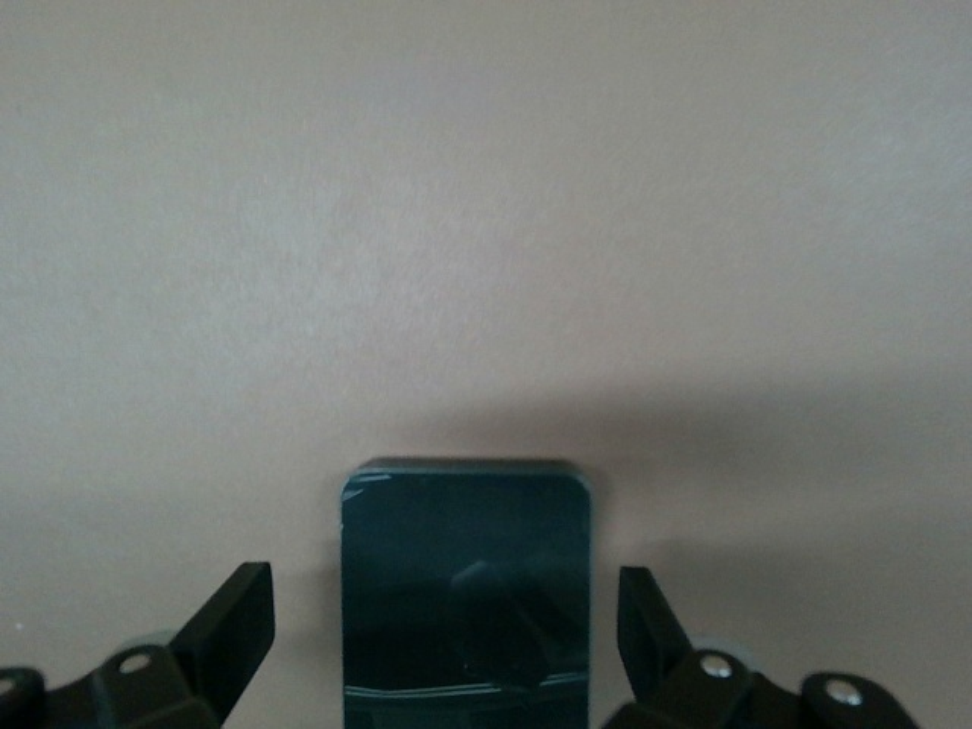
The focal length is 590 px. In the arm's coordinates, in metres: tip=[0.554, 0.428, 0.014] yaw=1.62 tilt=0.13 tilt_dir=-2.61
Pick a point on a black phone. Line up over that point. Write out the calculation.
Black phone: at (463, 594)
Spot straight below the gripper: (452, 575)
Offset right in the image ≈ 0.004 m
Offset up in the image ≈ -0.006 m
Image right, in the arm's axes = (cos(yaw), sin(yaw)) = (cos(1.62), sin(1.62)) = (-0.049, 0.999)
Image up, in the arm's axes = (-sin(yaw), cos(yaw)) = (-0.999, -0.049)
Move = offset right × image right + offset up × image up = 0.004 × (-0.049, 0.999) + (-0.006) × (-0.999, -0.049) = (0.006, 0.004) m
New position = tip + move = (0.554, 0.428) + (0.006, 0.004) = (0.560, 0.432) m
Length of the move = √(0.006² + 0.004²) = 0.007 m
Lined up already (within 0.02 m)? 0.007 < 0.02, so yes
